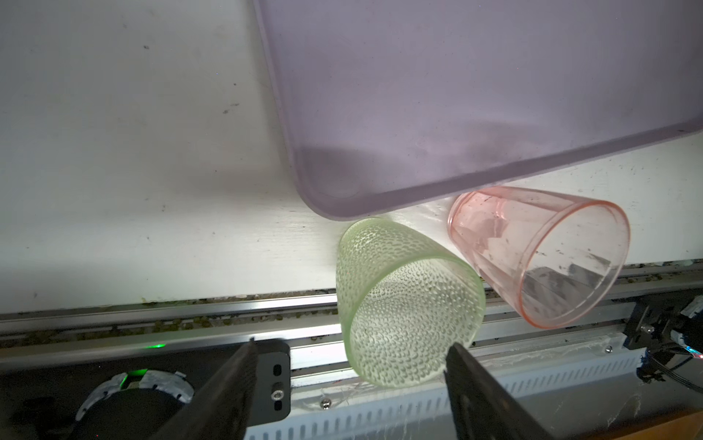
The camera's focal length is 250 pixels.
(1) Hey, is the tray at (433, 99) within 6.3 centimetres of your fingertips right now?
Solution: Nope
